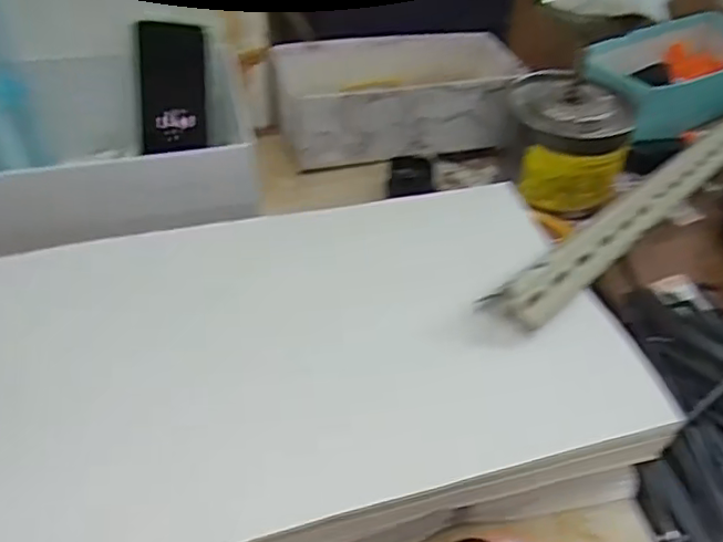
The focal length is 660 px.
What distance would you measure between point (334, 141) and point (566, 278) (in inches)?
13.08

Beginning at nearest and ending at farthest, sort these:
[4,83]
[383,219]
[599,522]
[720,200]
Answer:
1. [599,522]
2. [383,219]
3. [4,83]
4. [720,200]

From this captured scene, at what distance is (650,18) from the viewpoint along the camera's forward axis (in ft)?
1.835

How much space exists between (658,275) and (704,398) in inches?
8.00

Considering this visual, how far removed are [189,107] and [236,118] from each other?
0.048 meters

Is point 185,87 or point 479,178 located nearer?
point 185,87

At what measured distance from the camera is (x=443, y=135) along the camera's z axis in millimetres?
742

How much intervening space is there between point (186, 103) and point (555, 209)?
39.9 centimetres

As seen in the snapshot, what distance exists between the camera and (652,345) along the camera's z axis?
0.571m

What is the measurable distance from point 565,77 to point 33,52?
20.64 inches

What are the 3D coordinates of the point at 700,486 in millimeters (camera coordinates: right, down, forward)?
(250, 159, 473)

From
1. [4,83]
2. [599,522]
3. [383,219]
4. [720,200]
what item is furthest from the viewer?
[720,200]

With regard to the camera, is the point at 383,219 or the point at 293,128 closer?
the point at 383,219

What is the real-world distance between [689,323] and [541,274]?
0.222 m

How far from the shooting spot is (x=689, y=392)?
527 millimetres

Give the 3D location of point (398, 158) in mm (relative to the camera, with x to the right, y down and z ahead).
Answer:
(41, -124, 727)

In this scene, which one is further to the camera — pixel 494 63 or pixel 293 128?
pixel 494 63

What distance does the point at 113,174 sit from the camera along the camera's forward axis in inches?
25.01

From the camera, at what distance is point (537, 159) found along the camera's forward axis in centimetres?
68.0

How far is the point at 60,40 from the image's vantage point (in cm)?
65.6

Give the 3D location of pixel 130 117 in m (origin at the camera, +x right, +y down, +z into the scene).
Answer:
(-0.250, -0.166, 0.736)

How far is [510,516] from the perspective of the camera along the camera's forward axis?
0.442m

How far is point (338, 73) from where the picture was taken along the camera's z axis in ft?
2.483
